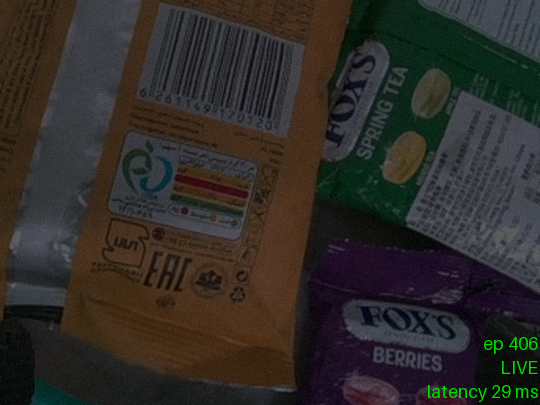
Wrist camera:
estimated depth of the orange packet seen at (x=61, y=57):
161 millimeters.
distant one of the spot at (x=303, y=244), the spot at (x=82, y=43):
The spot at (x=303, y=244).
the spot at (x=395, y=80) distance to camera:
202 millimeters.
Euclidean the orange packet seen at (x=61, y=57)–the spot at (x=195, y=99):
38 millimeters.
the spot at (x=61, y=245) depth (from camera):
163 millimeters.
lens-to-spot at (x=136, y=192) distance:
165 millimeters.
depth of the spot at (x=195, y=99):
171 millimeters.
